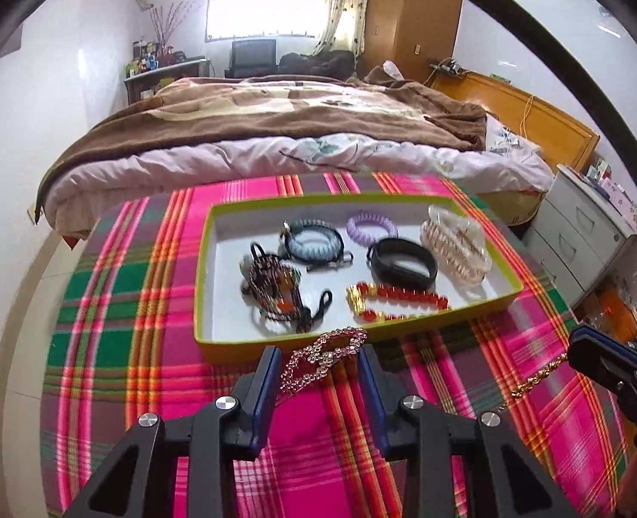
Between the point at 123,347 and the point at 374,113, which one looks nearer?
the point at 123,347

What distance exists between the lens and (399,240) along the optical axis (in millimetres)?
246

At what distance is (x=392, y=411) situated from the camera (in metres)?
0.071

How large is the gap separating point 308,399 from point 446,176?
714 mm

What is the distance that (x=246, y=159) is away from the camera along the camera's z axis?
55.2 cm

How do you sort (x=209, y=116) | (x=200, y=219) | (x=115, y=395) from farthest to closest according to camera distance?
(x=209, y=116) → (x=200, y=219) → (x=115, y=395)

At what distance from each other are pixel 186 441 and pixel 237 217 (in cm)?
22.1

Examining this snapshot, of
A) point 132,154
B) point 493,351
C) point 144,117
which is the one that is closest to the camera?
point 493,351

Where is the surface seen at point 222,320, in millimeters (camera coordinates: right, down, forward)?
(-73, 46, 187)

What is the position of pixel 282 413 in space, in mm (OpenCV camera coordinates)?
(-23, 96, 144)

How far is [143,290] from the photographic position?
0.654 feet

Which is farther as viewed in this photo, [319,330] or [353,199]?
[353,199]

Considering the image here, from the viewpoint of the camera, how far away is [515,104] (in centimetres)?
107.1

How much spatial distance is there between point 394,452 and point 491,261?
22.3 centimetres

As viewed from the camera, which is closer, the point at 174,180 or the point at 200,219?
the point at 200,219

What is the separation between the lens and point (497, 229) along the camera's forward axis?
12.86 inches

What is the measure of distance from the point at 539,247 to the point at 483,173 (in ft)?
1.473

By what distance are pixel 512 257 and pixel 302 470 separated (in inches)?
13.46

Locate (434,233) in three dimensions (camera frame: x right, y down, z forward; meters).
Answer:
(0.118, -0.028, 0.251)

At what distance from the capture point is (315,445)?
13.1 centimetres

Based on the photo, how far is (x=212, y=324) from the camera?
0.183 m

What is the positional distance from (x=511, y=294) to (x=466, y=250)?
6.0cm

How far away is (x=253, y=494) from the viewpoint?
0.104 meters
